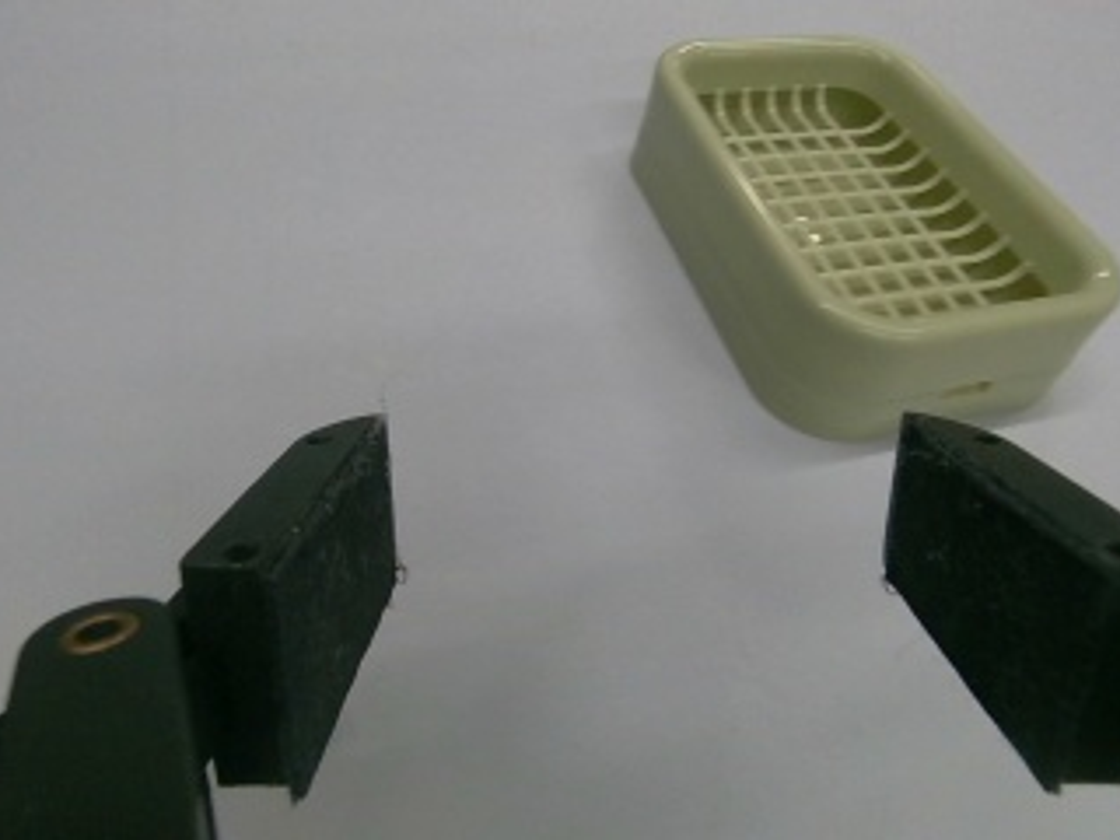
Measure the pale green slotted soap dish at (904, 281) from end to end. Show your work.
Real size ≈ 13.1 cm
Opposite edges: (662, 63), (1021, 407)
Size in pixels = √((1021 − 662)² + (407 − 63)²) = 497 px
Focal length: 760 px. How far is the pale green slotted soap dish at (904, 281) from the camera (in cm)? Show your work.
Depth = focal length × real size ÷ size in pixels = 760 × 13.1 ÷ 497 = 20.0 cm
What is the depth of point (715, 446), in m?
0.175
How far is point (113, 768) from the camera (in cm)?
5.1
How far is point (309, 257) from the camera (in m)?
0.197
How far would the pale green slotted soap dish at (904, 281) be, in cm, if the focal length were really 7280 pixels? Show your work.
Depth = focal length × real size ÷ size in pixels = 7280 × 13.1 ÷ 497 = 191.9 cm
